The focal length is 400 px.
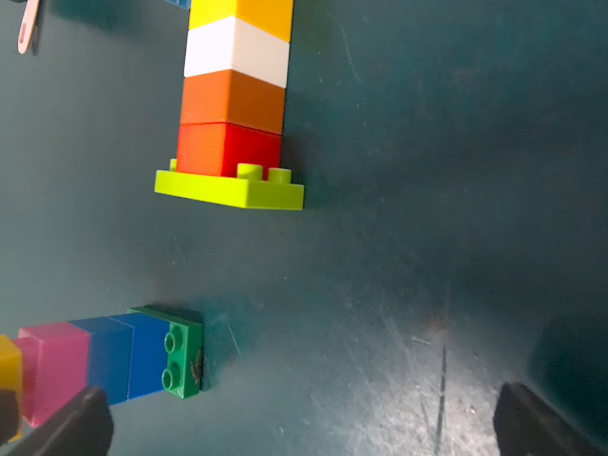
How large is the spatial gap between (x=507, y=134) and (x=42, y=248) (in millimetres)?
387

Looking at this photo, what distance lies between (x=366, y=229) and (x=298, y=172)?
0.129ft

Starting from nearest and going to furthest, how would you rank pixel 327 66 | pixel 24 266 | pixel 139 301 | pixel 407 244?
1. pixel 407 244
2. pixel 327 66
3. pixel 139 301
4. pixel 24 266

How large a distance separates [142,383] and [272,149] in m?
0.12

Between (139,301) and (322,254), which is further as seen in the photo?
(139,301)

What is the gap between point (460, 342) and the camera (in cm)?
12.7

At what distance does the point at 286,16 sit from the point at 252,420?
6.54 inches

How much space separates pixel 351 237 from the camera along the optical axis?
0.498 ft

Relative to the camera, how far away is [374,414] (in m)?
0.14

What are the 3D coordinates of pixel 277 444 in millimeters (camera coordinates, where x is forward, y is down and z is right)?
(173, 82, -11)

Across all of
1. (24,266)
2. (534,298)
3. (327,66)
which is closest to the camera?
(534,298)

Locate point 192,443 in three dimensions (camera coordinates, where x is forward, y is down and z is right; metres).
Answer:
(0.209, 0.100, -0.056)

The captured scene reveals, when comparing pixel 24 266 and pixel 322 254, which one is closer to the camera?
pixel 322 254

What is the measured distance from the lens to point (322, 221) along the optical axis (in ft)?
0.53

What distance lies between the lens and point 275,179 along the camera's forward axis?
157 mm

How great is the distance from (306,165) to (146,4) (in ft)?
0.60

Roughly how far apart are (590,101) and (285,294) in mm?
120

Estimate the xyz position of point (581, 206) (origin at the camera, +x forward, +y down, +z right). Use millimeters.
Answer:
(107, -6, 73)

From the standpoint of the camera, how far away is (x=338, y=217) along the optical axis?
15.5 cm

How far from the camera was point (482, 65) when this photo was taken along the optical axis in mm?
122

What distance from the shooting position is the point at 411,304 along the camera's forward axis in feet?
0.45

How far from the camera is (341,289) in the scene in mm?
154
